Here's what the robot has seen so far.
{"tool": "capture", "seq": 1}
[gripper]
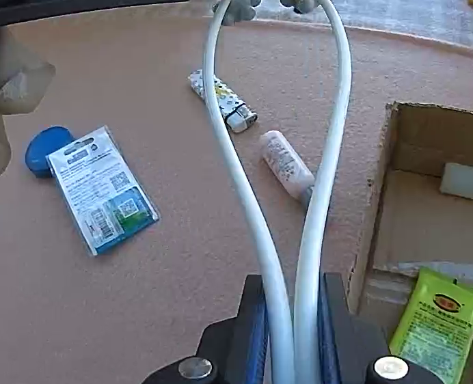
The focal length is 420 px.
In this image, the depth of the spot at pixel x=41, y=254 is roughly 12.0 inches.
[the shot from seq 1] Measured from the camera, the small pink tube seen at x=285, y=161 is 11.3 inches away.
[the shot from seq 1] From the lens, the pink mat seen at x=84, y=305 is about 10.8 inches away.
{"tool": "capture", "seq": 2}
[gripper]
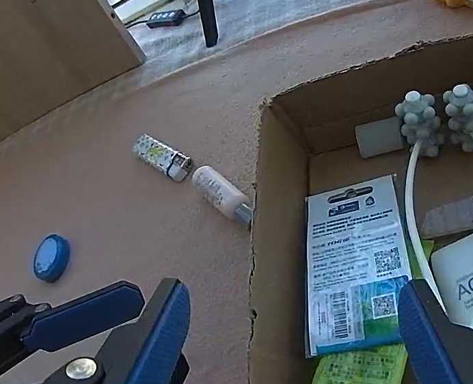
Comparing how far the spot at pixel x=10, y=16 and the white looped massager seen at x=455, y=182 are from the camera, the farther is the spot at pixel x=10, y=16.
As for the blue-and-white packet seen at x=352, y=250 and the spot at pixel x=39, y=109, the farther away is the spot at pixel x=39, y=109.
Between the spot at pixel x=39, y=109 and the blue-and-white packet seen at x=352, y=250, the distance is 22.5 inches.
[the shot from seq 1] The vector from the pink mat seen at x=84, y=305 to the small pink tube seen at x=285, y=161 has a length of 6.8 inches.
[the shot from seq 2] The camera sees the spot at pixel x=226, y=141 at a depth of 14.2 inches.
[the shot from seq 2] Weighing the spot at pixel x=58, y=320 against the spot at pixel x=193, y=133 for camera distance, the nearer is the spot at pixel x=58, y=320.
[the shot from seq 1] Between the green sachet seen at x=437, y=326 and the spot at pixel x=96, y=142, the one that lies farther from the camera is the spot at pixel x=96, y=142.
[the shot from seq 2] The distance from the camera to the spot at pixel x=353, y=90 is 9.6 inches.
